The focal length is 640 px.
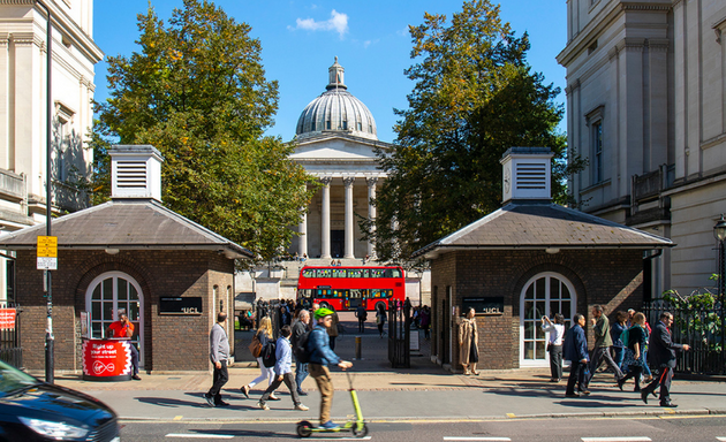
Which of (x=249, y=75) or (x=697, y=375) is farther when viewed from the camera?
(x=249, y=75)

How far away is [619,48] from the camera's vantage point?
28.8m

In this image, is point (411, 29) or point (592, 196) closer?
point (411, 29)

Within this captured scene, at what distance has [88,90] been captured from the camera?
3500cm

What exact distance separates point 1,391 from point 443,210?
19528 millimetres

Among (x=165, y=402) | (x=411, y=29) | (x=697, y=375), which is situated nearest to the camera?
(x=165, y=402)

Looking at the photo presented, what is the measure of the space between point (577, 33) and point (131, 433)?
31981 millimetres

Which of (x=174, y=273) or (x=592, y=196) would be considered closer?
(x=174, y=273)

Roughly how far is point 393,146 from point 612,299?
46.3ft

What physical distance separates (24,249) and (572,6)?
31.2 metres

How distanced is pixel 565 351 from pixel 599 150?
22.1 metres

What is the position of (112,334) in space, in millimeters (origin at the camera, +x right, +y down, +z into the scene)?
(-5977, 2707, 15148)

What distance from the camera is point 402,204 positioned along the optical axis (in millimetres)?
27047

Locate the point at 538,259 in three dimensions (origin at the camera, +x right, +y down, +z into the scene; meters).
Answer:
(4.41, 0.97, 15.94)

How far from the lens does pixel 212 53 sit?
25266 millimetres

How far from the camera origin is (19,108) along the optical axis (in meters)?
28.1

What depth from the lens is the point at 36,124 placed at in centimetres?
2822

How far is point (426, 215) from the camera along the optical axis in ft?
80.4

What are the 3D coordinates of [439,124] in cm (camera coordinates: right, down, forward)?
(302, -379, 2505)

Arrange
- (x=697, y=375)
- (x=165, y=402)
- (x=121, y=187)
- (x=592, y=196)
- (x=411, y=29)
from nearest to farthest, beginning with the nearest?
(x=165, y=402) → (x=697, y=375) → (x=121, y=187) → (x=411, y=29) → (x=592, y=196)

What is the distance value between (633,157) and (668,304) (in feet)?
46.5

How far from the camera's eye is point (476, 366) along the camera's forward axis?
15.8m

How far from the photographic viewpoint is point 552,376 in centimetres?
1457
